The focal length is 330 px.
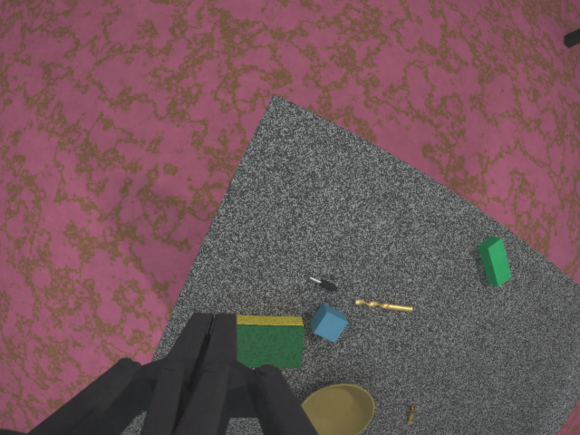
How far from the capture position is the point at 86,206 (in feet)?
3.618

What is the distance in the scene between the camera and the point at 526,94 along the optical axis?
122.1 cm

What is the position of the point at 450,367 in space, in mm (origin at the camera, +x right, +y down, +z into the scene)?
(285, 258, 485)

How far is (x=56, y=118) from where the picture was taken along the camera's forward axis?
1.060 metres

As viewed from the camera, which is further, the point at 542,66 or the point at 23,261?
the point at 542,66

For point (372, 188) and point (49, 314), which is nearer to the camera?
point (372, 188)

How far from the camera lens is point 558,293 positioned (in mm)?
498

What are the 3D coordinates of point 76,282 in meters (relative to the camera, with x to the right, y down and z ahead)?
(-0.868, 0.269, 1.121)

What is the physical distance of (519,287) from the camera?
485mm

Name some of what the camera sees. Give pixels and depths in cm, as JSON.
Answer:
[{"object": "plug", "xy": [324, 284], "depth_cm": 44.1}, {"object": "sponge", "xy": [270, 341], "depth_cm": 41.2}, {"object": "block", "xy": [328, 323], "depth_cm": 42.1}, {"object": "bolt", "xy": [410, 414], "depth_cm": 47.6}, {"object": "bowl", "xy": [340, 409], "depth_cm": 46.8}]

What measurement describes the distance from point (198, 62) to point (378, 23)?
2.424 ft

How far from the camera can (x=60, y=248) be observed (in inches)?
43.49

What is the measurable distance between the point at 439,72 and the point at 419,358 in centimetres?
115.9

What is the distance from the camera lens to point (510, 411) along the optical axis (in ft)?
1.687

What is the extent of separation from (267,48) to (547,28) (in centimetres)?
159.0

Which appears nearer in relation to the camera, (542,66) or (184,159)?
(184,159)

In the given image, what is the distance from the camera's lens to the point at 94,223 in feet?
3.646

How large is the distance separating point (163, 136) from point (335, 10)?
2.764ft
